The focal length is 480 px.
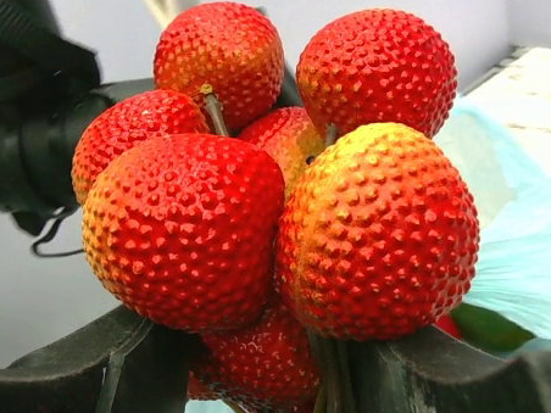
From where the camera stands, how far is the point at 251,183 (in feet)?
0.304

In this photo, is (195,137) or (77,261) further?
(77,261)

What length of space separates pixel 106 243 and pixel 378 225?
49mm

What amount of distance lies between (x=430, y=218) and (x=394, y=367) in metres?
0.025

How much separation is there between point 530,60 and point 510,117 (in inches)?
6.07

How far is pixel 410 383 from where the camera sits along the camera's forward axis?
0.218ft

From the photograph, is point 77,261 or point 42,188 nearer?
point 42,188

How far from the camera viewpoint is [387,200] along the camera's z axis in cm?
8.1

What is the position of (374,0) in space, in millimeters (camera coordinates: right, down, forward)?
(139, -289, 665)

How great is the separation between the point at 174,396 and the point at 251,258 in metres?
0.045

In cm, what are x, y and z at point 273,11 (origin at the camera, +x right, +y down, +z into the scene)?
(-0.2, -24.7, 60.6)

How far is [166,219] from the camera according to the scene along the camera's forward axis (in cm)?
8.5

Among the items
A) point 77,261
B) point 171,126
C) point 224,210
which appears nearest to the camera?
point 224,210

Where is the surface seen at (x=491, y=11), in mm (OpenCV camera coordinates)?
(355, -320, 770)

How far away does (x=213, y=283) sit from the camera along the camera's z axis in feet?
0.286

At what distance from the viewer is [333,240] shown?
0.082 m

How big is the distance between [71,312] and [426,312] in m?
0.663

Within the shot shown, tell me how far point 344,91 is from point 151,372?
0.241ft

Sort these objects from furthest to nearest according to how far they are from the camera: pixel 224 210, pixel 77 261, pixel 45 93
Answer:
1. pixel 77 261
2. pixel 45 93
3. pixel 224 210

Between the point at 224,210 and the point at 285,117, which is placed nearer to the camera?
the point at 224,210

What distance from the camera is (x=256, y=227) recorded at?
0.092 meters

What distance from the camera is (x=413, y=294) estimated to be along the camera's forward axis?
0.270 ft

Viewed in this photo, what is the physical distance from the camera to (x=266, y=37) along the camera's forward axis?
0.134 meters
